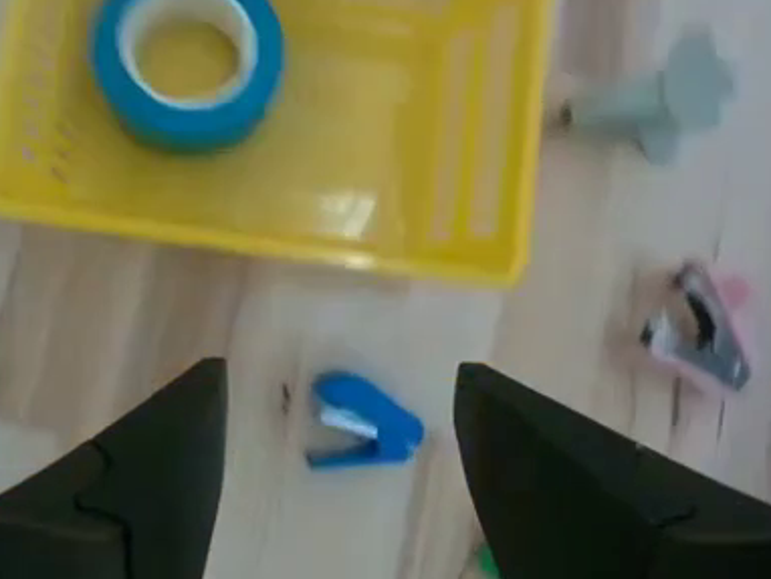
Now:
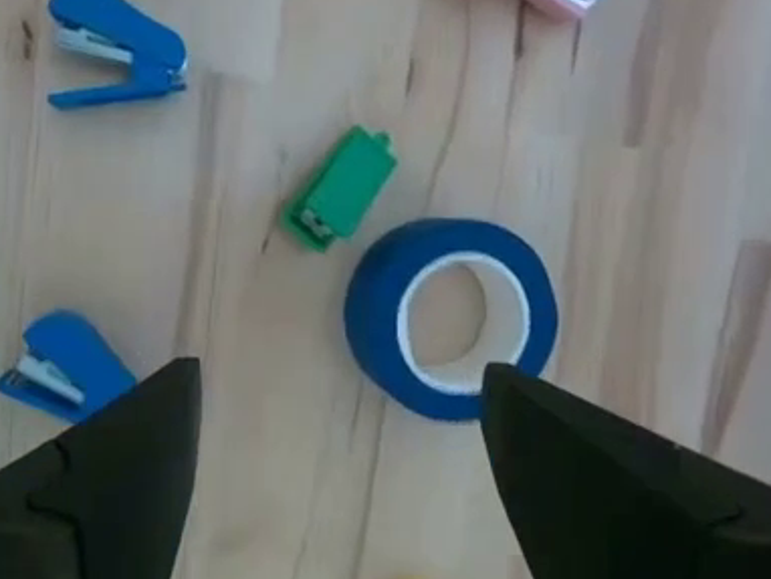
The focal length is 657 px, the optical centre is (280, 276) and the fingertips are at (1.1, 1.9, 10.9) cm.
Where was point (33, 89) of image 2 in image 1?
[286, 444]
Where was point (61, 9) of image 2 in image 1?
[326, 392]
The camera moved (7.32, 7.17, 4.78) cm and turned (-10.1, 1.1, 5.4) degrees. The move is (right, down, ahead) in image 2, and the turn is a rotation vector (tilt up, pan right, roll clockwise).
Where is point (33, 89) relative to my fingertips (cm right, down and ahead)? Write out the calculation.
In image 1: (286, 444)
Lens distortion: small
Without the rotation = (286, 444) rotated by (10.1, -1.1, -5.4) degrees = (283, 324)
Parallax in x = 283 - 33 = 250 px
Pixels from centre = 283 - 280 = 3 px
Depth = (focal length × move right - pixels from centre × move ahead) / parallax = (657 × 7.32 - 3 × 4.78) / 250 = (4809.24 - 14.34) / 250 = 4794.9 / 250 = 19.2 cm
Right of the camera = (x - centre x) × depth / focal length = (33 - 280) × 19.2 / 657 = -7.2 cm
Down from the camera = (y - centre y) × depth / focal length = (89 - 276) × 19.2 / 657 = -5.5 cm
From the fingertips = (right, down, depth) - fingertips = (-7.2, -5.5, 19.2) - (1.1, 1.9, 10.9) = (-8.3, -7.4, 8.3) cm
Between the fingers? no
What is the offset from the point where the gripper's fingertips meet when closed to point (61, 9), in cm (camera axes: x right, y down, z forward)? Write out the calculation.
In image 1: (326, 392)
Lens distortion: small
Without the rotation = (326, 392) rotated by (10.1, -1.1, -5.4) degrees = (318, 271)
Parallax in y = 271 - 9 = 262 px
Pixels from centre = 271 - 276 = -5 px
Depth = (focal length × move down - pixels from centre × move ahead) / parallax = (657 × 7.17 - (-5) × 4.78) / 262 = (4710.69 - (-23.9)) / 262 = 4734.59 / 262 = 18.1 cm
Right of the camera = (x - centre x) × depth / focal length = (61 - 280) × 18.1 / 657 = -6.0 cm
Down from the camera = (y - centre y) × depth / focal length = (9 - 276) × 18.1 / 657 = -7.4 cm
From the fingertips = (right, down, depth) - fingertips = (-6.0, -7.4, 18.1) - (1.1, 1.9, 10.9) = (-7.1, -9.3, 7.2) cm
Between the fingers? no
